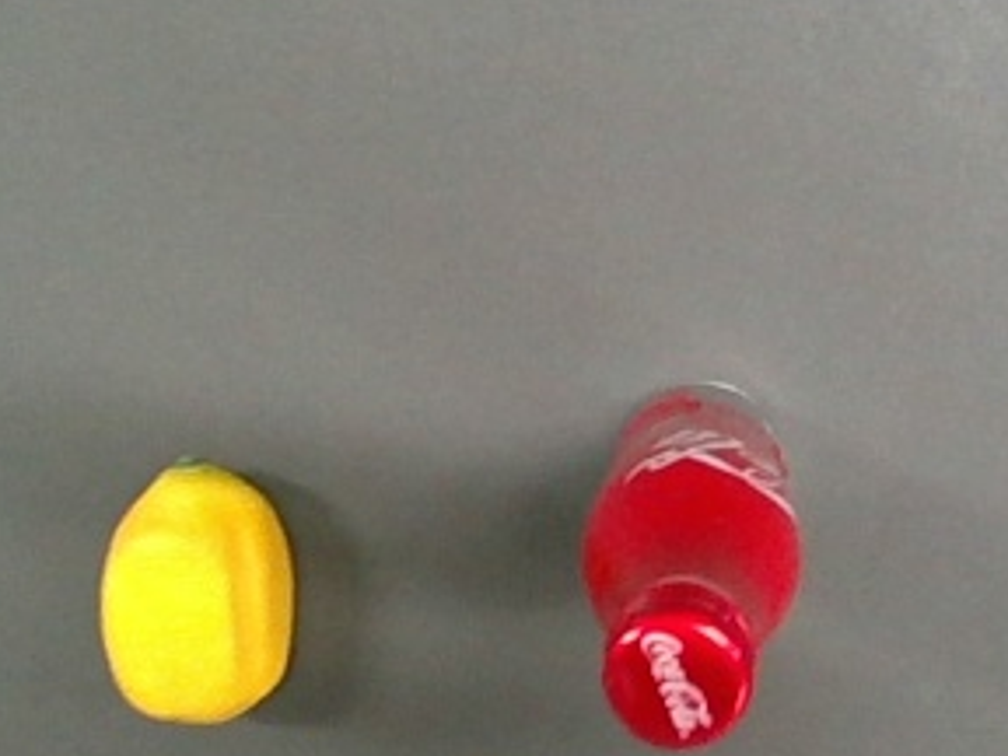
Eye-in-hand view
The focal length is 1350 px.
Width of the yellow lemon please. Answer in a sentence.

The estimated width of the yellow lemon is 5 cm.

If I'm looking through this camera, how far away is the bottle near x=694, y=526? Answer in a sentence.

The z-distance from the camera to the bottle near x=694, y=526 is 27 cm.

How long is the yellow lemon in reality? Answer in a sentence.

The physical length of the yellow lemon comes to roughly 8 cm.

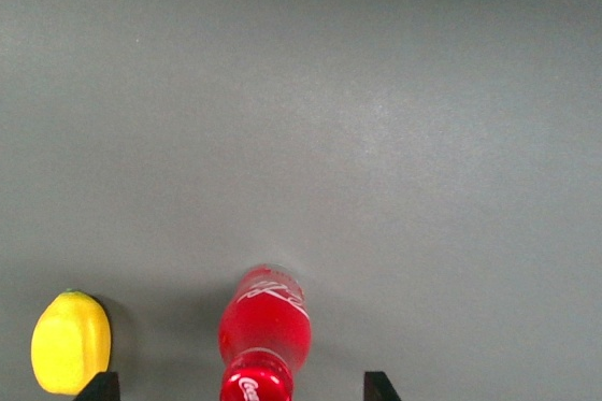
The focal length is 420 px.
If I'm looking through this camera, how far away is the bottle? Answer in a sentence.

The z-distance from the camera to the bottle is 17 cm.

